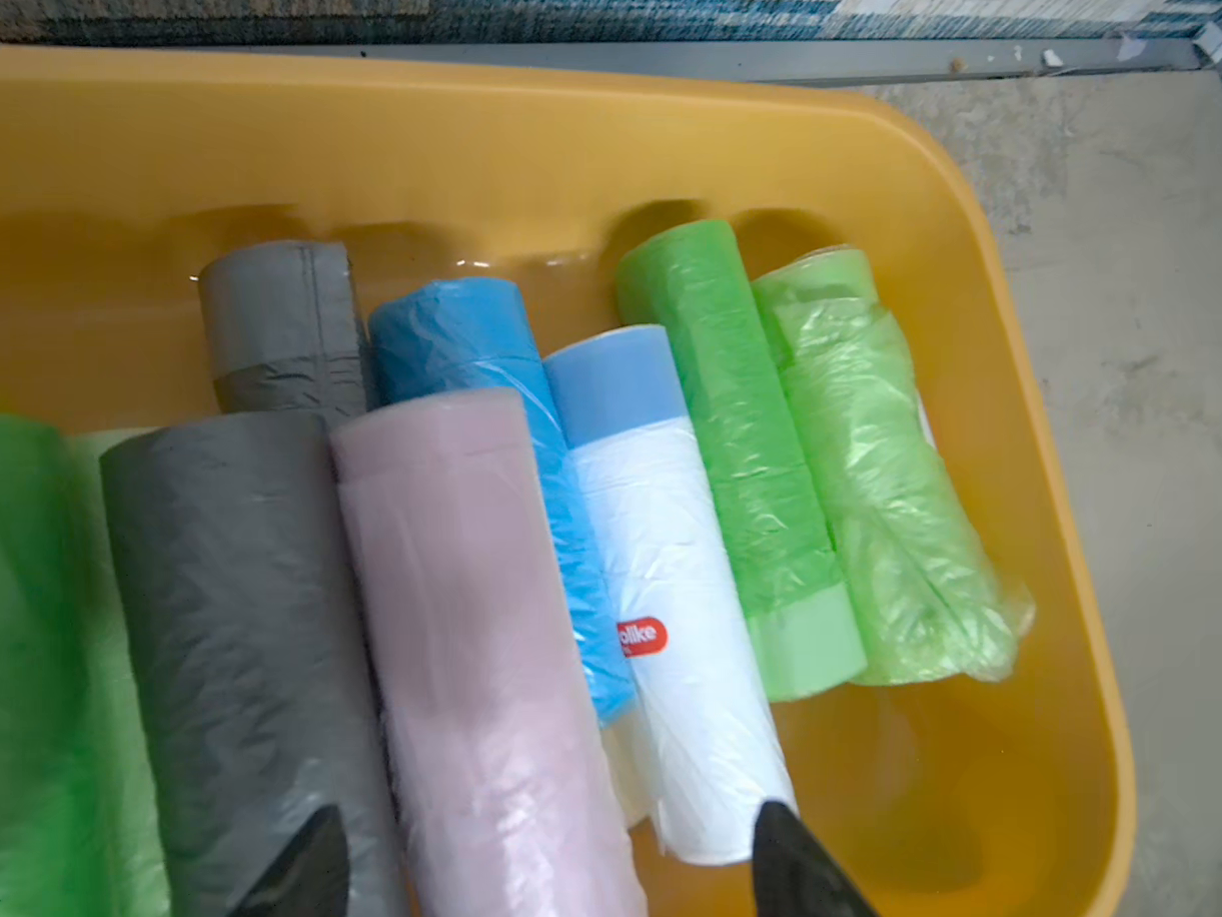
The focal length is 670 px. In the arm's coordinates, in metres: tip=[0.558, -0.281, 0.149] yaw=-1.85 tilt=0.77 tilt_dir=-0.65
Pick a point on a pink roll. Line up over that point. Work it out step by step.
Pink roll: pixel (488, 679)
Spot straight below the gripper: (489, 772)
Gap right in the image ≈ -0.001 m
Gap up in the image ≈ 0.016 m
Image right, in the arm's axes = (cos(yaw), sin(yaw)) = (cos(-1.85), sin(-1.85)) = (-0.276, -0.961)
Image up, in the arm's axes = (-sin(yaw), cos(yaw)) = (0.961, -0.276)
Move = gap right * image right + gap up * image up = -0.001 * (-0.276, -0.961) + 0.016 * (0.961, -0.276) = (0.016, -0.003) m
New position = tip + move = (0.558, -0.281) + (0.016, -0.003) = (0.574, -0.284) m
Length of the move = sqrt(0.016^2 + (-0.003)^2) = 0.016 m
Lined up before the move (within 0.02 m)? 0.016 < 0.02, so yes
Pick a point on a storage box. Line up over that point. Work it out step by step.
Storage box: pixel (353, 83)
Spot straight below the gripper: (489, 772)
Gap right in the image ≈ -0.034 m
Gap up in the image ≈ 0.141 m
Image right, in the arm's axes = (cos(yaw), sin(yaw)) = (cos(-1.85), sin(-1.85)) = (-0.276, -0.961)
Image up, in the arm's axes = (-sin(yaw), cos(yaw)) = (0.961, -0.276)
Move = gap right * image right + gap up * image up = -0.034 * (-0.276, -0.961) + 0.141 * (0.961, -0.276) = (0.145, -0.006) m
New position = tip + move = (0.558, -0.281) + (0.145, -0.006) = (0.703, -0.287) m
Length of the move = sqrt(0.145^2 + (-0.006)^2) = 0.145 m
Lined up before the move (within 0.02 m)? 0.145 >= 0.02, so no
